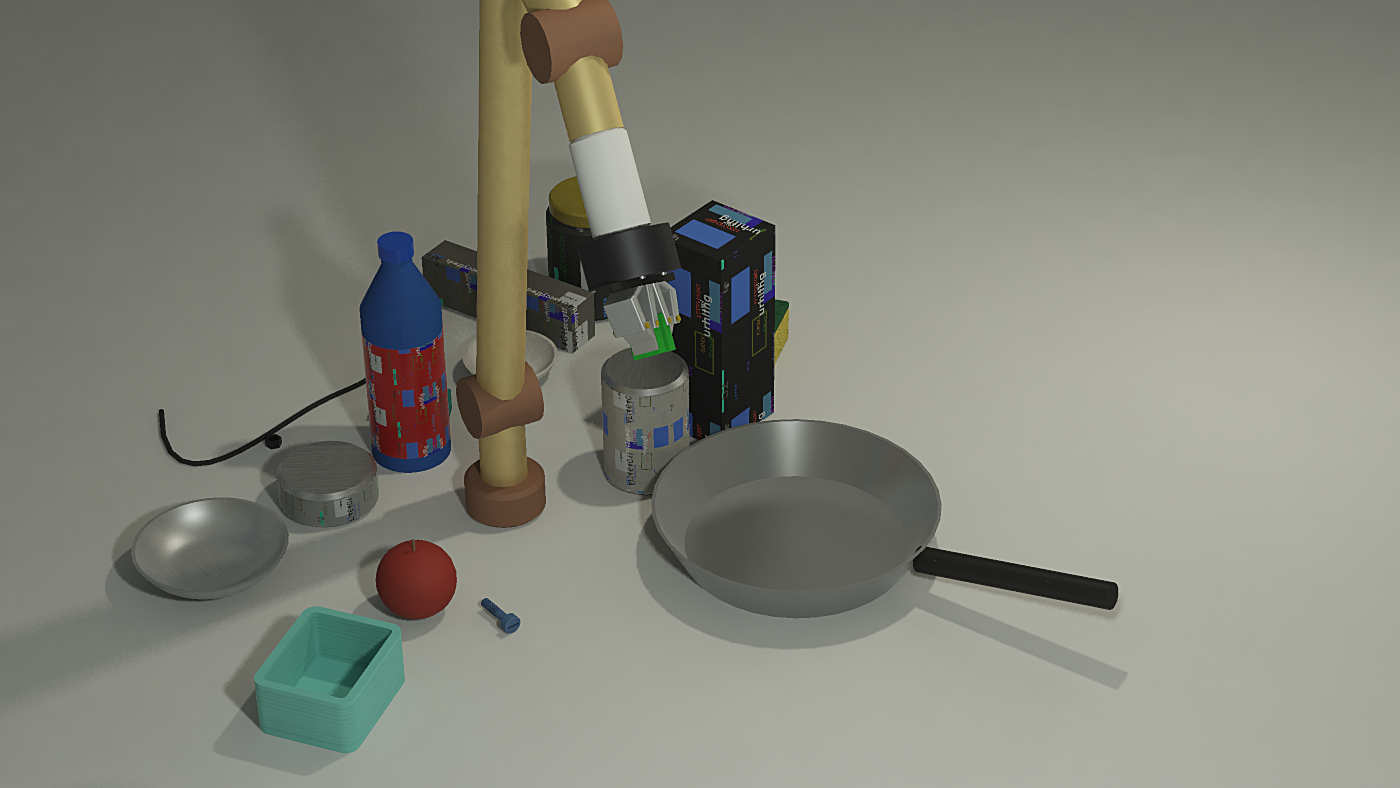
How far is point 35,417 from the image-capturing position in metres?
2.542

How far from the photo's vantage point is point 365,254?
276.5 centimetres

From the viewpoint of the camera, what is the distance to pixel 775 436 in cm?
245.0

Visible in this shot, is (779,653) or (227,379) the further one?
(227,379)

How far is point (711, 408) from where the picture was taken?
97.39 inches

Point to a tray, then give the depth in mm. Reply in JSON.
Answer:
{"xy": [330, 679], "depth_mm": 2237}

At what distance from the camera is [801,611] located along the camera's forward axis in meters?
2.289

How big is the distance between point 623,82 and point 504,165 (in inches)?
34.96

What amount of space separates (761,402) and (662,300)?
0.491 metres

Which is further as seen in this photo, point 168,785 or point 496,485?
point 496,485

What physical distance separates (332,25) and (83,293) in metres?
0.579

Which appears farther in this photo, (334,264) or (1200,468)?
(334,264)

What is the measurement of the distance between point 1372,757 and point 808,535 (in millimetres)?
501

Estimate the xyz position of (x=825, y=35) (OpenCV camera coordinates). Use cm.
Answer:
(13.8, -39.5, 313.5)

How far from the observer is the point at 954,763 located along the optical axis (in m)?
2.156

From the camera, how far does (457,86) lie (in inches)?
119.87

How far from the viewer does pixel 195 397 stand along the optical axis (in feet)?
8.418

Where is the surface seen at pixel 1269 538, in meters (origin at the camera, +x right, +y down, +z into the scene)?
(0.477, 0.121, 2.383)
